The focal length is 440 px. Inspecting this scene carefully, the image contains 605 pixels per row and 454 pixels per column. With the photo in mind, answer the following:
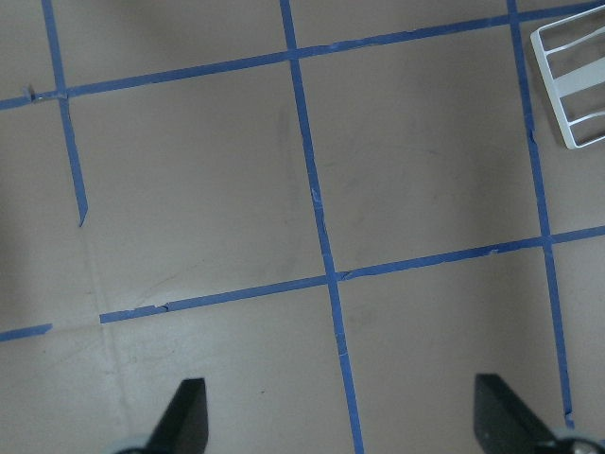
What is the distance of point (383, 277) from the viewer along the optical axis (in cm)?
47.6

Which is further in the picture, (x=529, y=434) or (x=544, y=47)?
(x=544, y=47)

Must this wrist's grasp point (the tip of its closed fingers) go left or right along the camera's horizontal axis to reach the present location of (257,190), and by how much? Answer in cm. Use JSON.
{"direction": "left", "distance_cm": 6.2}

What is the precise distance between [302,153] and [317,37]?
0.122 m

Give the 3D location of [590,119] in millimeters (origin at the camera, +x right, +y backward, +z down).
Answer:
(307, -470, -115)

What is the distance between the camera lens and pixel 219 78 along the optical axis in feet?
1.507

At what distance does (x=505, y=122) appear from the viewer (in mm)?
470

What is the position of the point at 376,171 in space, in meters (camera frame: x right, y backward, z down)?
(0.077, -0.469, -0.059)

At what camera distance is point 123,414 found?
476 millimetres

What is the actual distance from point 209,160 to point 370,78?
19.0 cm

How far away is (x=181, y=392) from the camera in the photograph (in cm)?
13.4

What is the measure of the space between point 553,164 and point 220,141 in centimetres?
35.8

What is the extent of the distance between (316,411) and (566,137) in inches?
15.68

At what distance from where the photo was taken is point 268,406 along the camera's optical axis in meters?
0.480

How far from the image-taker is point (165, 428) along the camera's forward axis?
0.375 feet

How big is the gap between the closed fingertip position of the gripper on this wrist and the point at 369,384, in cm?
34.6

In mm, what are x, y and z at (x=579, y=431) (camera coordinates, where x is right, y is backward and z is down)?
(309, -491, 231)

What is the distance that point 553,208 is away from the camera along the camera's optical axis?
477 mm

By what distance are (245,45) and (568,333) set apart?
46.9 cm

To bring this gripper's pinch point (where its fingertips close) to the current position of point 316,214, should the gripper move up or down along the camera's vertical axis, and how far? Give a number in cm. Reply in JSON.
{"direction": "up", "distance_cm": 7.1}

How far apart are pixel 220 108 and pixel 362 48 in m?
0.161

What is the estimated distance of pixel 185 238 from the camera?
1.534 feet

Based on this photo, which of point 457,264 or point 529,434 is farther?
point 457,264

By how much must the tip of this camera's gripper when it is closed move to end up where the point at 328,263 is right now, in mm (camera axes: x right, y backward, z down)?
(14, -313, -19)
